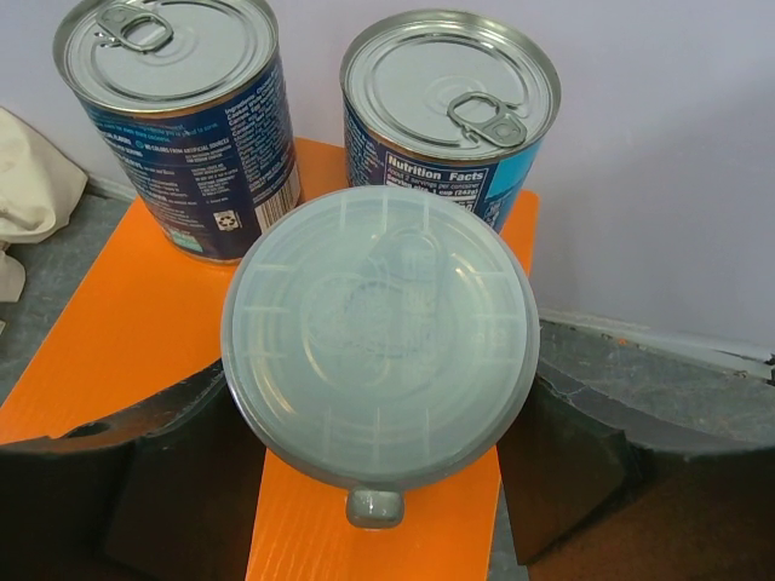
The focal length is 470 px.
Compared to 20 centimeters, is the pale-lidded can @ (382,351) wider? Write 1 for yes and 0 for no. 0
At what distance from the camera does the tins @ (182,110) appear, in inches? 6.7
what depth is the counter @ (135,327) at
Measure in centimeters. 24.4
